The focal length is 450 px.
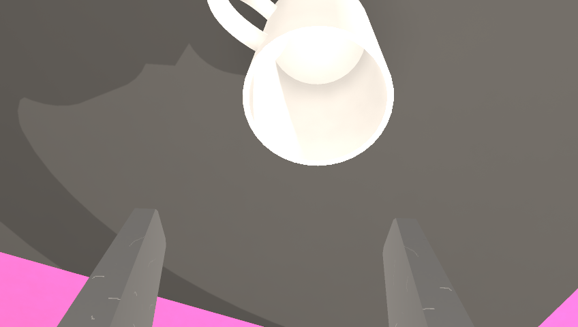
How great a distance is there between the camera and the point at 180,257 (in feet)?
1.384

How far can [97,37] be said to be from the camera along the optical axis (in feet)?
1.032

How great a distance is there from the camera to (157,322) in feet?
5.608

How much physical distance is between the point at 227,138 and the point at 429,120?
0.509 feet

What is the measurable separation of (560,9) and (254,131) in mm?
220

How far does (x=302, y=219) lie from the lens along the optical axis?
1.280 ft

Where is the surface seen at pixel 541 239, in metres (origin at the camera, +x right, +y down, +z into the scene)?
(0.219, 0.066, 0.387)

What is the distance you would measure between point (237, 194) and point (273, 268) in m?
0.089

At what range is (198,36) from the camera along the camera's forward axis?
310 mm

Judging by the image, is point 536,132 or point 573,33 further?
point 536,132

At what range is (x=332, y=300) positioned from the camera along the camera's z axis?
44.2 centimetres

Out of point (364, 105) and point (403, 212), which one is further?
point (403, 212)

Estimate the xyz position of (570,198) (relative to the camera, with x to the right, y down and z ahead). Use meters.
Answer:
(0.230, 0.029, 0.364)

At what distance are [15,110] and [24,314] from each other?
171.6 centimetres

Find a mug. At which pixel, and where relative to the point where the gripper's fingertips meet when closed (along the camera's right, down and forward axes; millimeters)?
(312, 78), offset (21, -80, 187)

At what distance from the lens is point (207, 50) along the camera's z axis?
1.033ft

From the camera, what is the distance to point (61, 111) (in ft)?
1.138

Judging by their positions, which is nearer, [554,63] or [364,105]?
[364,105]
